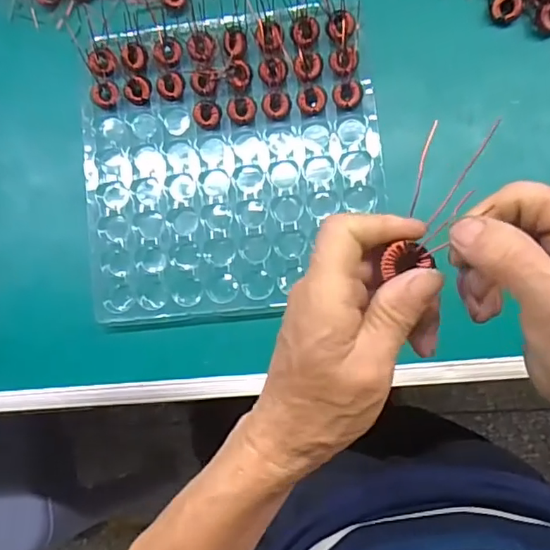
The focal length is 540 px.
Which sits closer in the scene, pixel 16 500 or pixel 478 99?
pixel 478 99

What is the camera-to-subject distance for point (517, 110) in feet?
1.638

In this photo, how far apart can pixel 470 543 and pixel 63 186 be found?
0.499 meters

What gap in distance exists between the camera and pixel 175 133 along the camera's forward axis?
21.24 inches

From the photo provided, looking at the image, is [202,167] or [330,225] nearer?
[330,225]

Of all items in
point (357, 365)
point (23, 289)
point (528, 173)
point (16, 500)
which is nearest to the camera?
point (357, 365)

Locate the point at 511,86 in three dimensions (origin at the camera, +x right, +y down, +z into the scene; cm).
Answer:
(21.9, -17.5, 50.0)

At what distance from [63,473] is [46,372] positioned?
379 millimetres

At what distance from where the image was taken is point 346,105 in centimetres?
50.9

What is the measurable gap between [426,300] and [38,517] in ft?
2.505

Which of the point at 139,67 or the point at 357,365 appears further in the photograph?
the point at 139,67

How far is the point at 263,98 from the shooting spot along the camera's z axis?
51.6 cm

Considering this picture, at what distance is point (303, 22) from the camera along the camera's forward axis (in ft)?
1.665

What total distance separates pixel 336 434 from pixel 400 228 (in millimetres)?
100

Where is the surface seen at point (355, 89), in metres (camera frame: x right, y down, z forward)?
(0.076, -0.175, 0.505)

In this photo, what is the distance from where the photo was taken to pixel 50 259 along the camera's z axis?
575mm

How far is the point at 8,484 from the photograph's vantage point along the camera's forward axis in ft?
2.784

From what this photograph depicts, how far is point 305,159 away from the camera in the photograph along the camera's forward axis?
1.670ft

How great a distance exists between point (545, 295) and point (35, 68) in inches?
21.76

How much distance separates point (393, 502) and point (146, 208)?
1.122 ft

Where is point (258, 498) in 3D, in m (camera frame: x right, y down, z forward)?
(-0.008, 0.109, 0.264)

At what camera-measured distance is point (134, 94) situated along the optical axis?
53.3 centimetres

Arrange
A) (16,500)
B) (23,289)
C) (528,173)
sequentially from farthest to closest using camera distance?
(16,500) → (23,289) → (528,173)
